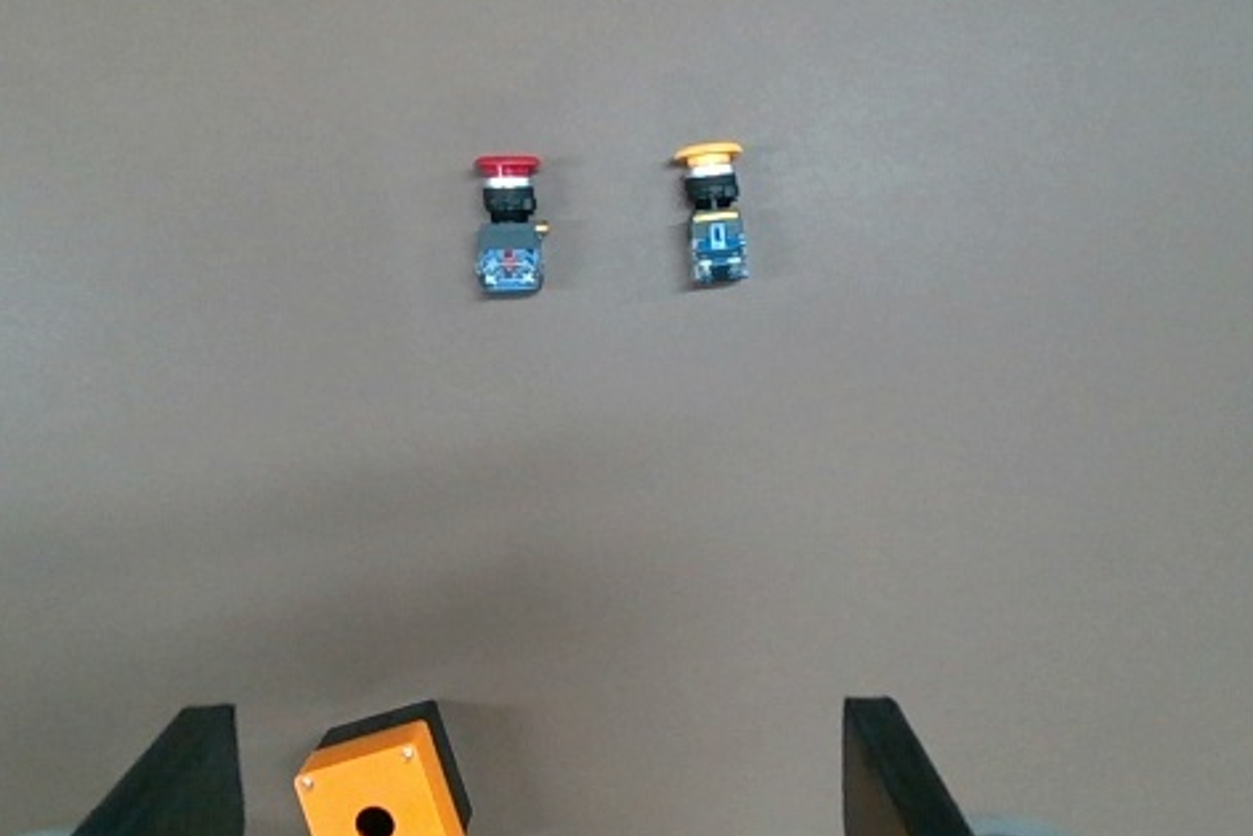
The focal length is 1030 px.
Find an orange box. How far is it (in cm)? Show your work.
Position in the image: (380, 794)
Edges: (308, 829), (457, 780)
Apparent size = sqrt((457 - 308)**2 + (829 - 780)**2) = 157 px
Physical size ~ 8.5 cm
Distance from the camera = focal length * physical size / apparent size = 1030 * 8.5 / 157 = 55.8 cm
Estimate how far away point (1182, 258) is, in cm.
59.6
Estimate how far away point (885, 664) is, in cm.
61.5
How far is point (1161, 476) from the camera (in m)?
0.604
